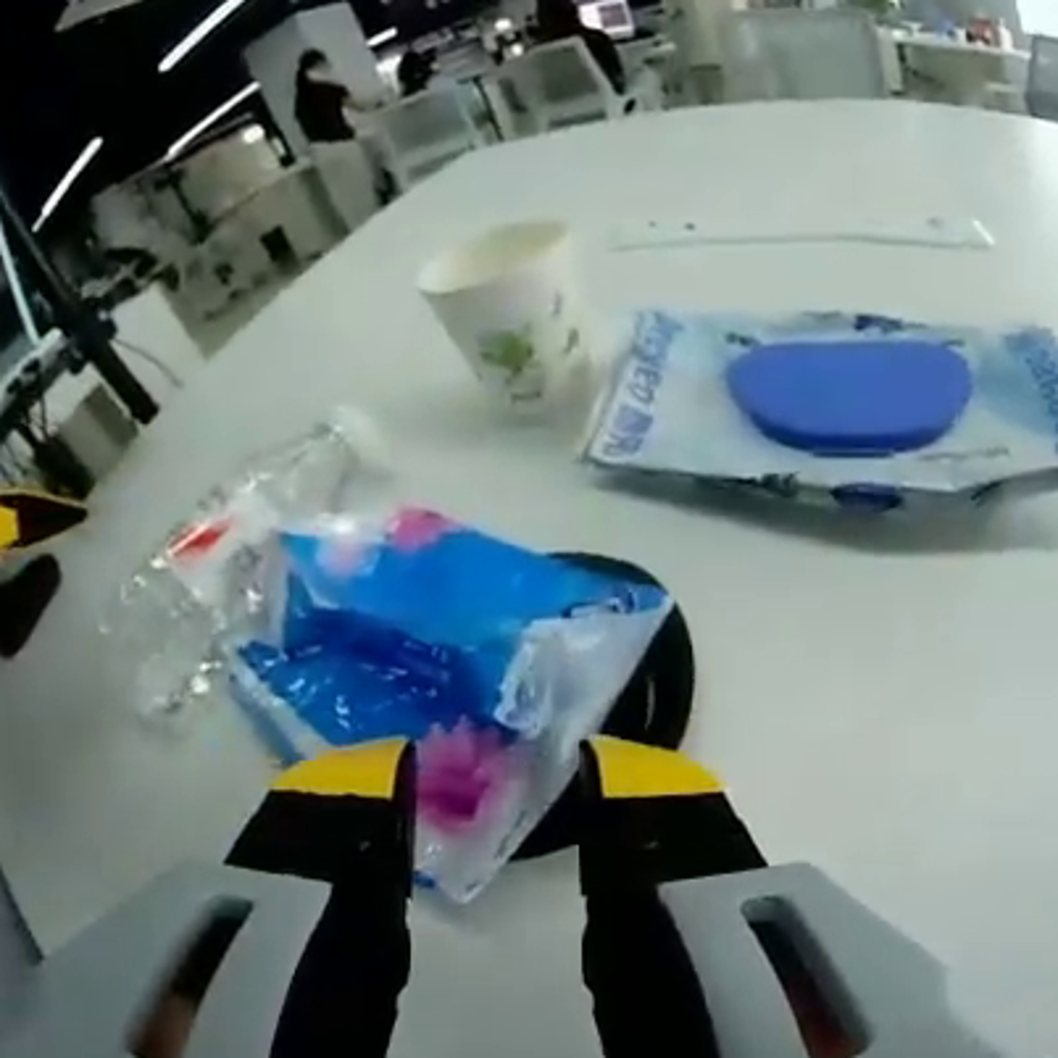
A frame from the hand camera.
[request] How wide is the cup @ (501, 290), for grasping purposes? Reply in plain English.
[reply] For the cup @ (501, 290), the width is 6 centimetres.
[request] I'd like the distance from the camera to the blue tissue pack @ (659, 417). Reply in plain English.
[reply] The depth of the blue tissue pack @ (659, 417) is 22 centimetres.
